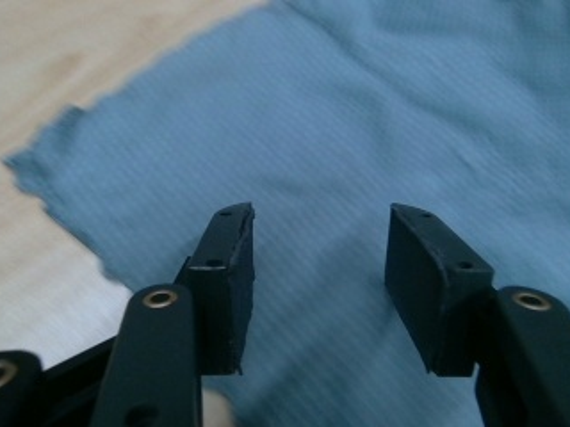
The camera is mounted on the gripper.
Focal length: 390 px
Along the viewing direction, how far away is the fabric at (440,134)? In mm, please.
139 mm
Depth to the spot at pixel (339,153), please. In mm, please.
134 mm
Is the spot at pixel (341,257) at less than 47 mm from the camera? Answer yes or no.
no
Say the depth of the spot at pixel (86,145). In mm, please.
131 mm
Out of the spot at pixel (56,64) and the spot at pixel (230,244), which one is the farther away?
the spot at pixel (56,64)
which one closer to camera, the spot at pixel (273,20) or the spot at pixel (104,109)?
the spot at pixel (104,109)
